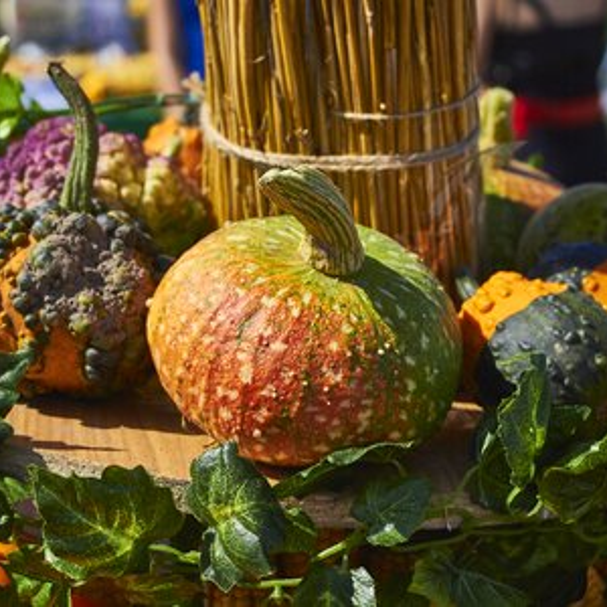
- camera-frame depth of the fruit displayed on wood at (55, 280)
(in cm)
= 164.5
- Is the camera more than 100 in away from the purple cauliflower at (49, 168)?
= no
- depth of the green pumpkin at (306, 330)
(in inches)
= 60.6
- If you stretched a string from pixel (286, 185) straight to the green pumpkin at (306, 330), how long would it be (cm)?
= 10.1
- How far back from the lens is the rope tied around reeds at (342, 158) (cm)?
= 171.1
